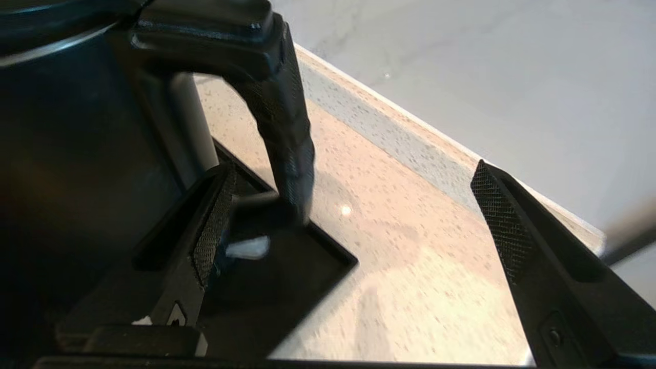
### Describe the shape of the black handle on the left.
It juts out from the top of the dark container and bends down into a long, roughly straight grip.

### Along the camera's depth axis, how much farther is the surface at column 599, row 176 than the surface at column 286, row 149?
9 centimeters

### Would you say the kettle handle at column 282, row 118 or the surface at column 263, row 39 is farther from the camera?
The kettle handle at column 282, row 118

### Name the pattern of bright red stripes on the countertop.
The countertop has no red stripes; it is a pale beige surface with fine speckles.

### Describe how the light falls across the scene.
Light reflects brightly off the speckled countertop, while the black objects on the left are in deep shadow.

